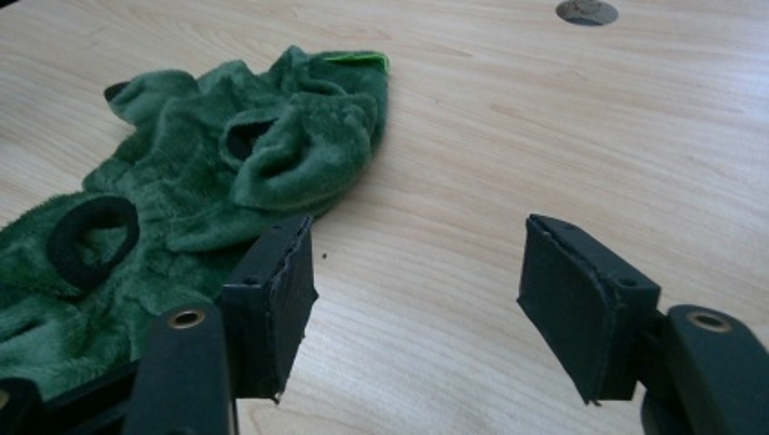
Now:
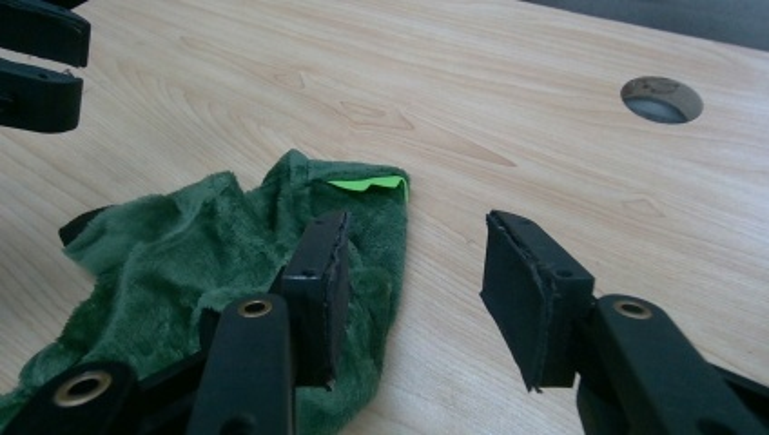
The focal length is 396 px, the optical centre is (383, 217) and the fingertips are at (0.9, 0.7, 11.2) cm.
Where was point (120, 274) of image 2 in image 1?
[157, 120]
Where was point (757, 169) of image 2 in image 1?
[657, 49]
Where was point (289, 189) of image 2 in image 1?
[291, 67]
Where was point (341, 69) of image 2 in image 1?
[327, 4]
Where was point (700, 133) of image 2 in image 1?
[616, 30]
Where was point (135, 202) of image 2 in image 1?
[166, 71]
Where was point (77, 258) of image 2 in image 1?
[120, 110]
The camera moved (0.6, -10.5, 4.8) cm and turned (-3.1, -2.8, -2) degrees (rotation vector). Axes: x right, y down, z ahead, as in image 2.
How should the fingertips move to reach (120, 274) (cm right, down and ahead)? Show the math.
In image 1: (157, 120)
Lens distortion: small
Corrected for the turn = (157, 120) rotated by (3.1, 2.8, 2) degrees = (183, 92)
Parallax in y = 92 − 274 = -182 px
Pixels from centre = 92 − 217 = -125 px
Depth = (focal length × move down − pixels from centre × move ahead) / parallax = (396 × (-10.5) − (-125) × 4.8) / (-182) = (-4158 − (-600)) / (-182) = -3558 / (-182) = 19.5 cm
Right of the camera ≈ -13.1 cm
Down from the camera ≈ 2.9 cm
From the fingertips = (right, down, depth) − fingertips = (-13.1, 2.9, 19.5) − (0.9, 0.7, 11.2) = (-14.0, 2.2, 8.3) cm
Is that point where the fingertips would close? no
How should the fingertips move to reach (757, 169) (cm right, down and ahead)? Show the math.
In image 1: (657, 49)
Lens distortion: small
Corrected for the turn = (657, 49) rotated by (3.1, 2.8, 2) degrees = (701, 27)
Parallax in y = 27 − 169 = -142 px
Pixels from centre = 27 − 217 = -190 px
Depth = (focal length × move down − pixels from centre × move ahead) / parallax = (396 × (-10.5) − (-190) × 4.8) / (-142) = (-4158 − (-912)) / (-142) = -3246 / (-142) = 22.9 cm
Right of the camera ≈ 21.8 cm
Down from the camera ≈ -2.8 cm
From the fingertips = (right, down, depth) − fingertips = (21.8, -2.8, 22.9) − (0.9, 0.7, 11.2) = (20.9, -3.5, 11.7) cm
Is that point where the fingertips would close? no
